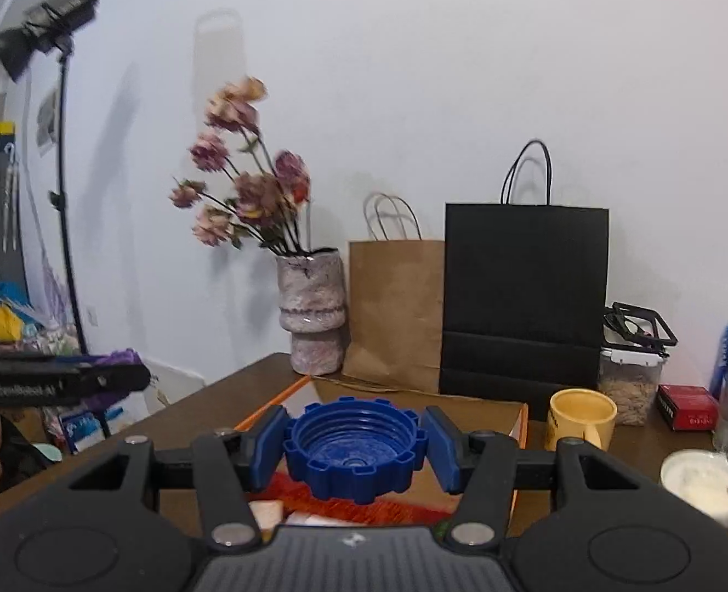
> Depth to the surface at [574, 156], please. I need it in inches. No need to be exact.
Its depth is about 23 inches.
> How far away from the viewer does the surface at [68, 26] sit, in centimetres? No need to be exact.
Somewhere near 68 centimetres.
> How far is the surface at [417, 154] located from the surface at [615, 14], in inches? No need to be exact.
About 18 inches apart.
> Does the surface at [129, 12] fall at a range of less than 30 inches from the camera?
no
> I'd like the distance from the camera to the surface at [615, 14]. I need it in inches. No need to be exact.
Depth: 18 inches.
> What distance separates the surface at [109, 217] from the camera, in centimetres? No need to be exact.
It's roughly 130 centimetres from the lens.
